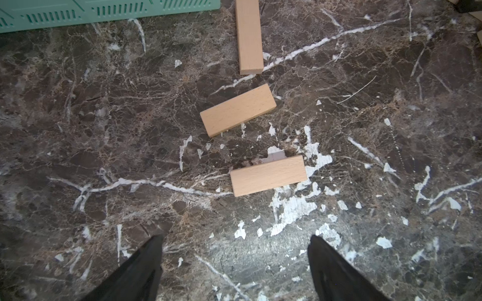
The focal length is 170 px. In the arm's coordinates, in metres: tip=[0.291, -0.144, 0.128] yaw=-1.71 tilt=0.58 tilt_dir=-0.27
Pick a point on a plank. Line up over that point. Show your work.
Plank: at (253, 179)
Spot straight below the gripper: (228, 203)
Offset right in the image ≈ 0.028 m
Offset up in the image ≈ 0.028 m
Image right, in the arm's axes = (cos(yaw), sin(yaw)) = (cos(-1.71), sin(-1.71)) = (-0.139, -0.990)
Image up, in the arm's axes = (-sin(yaw), cos(yaw)) = (0.990, -0.139)
Move = offset right × image right + offset up × image up = 0.028 × (-0.139, -0.990) + 0.028 × (0.990, -0.139) = (0.024, -0.032) m
Target = tip + move = (0.291, -0.144) + (0.024, -0.032) = (0.315, -0.176) m
Distance to move = √(0.024² + (-0.032)²) = 0.040 m
Lined up already (within 0.02 m)? 0.040 ≥ 0.02, so no
